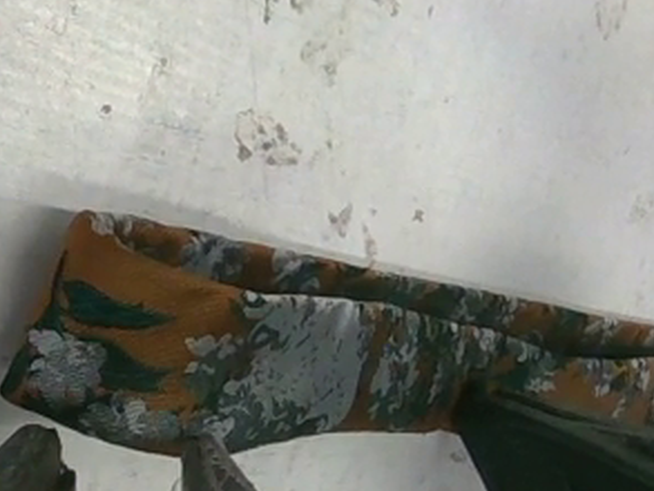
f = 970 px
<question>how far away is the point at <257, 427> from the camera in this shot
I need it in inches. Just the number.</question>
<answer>8</answer>
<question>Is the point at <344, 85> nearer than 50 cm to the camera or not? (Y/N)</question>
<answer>Y.</answer>
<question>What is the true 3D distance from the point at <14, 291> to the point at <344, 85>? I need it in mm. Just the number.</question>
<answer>96</answer>
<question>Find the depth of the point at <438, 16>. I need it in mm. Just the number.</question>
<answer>252</answer>
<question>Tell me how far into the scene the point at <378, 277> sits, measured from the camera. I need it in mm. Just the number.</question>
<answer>251</answer>
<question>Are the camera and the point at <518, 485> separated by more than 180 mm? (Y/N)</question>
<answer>Y.</answer>
